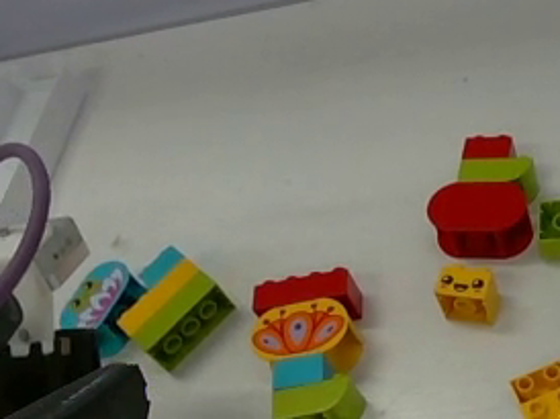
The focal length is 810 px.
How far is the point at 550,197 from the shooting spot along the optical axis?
0.508 metres

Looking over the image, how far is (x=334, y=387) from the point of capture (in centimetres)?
44.7

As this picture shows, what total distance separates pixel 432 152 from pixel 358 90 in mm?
99

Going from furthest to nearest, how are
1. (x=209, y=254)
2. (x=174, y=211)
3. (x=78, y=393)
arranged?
(x=174, y=211), (x=209, y=254), (x=78, y=393)

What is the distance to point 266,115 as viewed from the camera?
0.667 meters

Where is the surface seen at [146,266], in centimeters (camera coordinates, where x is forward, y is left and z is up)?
(56.8, 9.0, -4.0)

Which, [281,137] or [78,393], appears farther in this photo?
[281,137]

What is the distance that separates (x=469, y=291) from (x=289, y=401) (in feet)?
0.396

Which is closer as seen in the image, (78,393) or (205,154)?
(78,393)

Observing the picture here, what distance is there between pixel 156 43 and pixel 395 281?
0.392 metres

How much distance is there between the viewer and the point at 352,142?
610 mm

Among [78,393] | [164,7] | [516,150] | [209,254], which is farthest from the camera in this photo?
[164,7]

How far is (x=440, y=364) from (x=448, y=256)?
0.256 ft

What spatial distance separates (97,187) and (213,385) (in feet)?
0.790

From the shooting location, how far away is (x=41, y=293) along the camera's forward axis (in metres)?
0.418

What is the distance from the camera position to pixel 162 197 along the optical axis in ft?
2.140

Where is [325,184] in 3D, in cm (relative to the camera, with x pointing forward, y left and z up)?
(59.2, -3.5, 1.7)

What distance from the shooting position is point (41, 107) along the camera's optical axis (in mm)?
798

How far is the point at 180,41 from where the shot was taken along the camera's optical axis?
78.0cm

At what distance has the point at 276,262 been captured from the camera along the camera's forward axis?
565 millimetres

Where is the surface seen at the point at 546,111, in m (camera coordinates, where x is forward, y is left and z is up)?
(0.554, -0.187, 0.069)

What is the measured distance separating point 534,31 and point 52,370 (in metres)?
0.425

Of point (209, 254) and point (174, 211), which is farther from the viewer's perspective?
point (174, 211)
